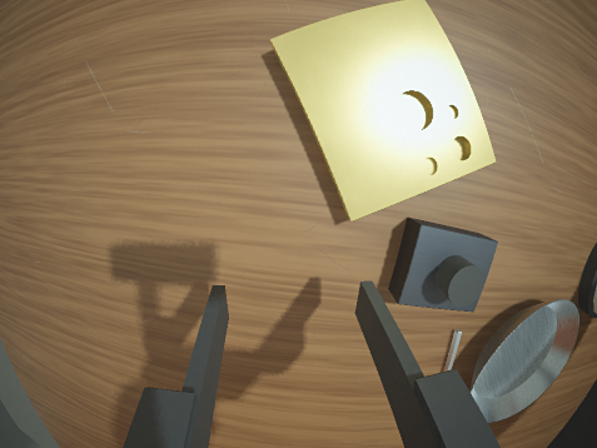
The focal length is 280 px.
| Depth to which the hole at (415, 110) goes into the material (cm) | 0.8 cm |
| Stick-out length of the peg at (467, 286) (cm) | 1.9 cm |
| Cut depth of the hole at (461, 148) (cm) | 0.8 cm |
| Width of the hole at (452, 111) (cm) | 0.9 cm |
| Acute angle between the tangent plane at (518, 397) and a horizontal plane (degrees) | 56° |
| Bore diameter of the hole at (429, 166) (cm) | 1.1 cm |
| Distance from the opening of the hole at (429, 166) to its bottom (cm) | 0.3 cm |
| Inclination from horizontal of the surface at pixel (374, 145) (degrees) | 0° |
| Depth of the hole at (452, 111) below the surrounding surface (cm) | 0.4 cm |
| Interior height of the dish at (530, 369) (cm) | 2.2 cm |
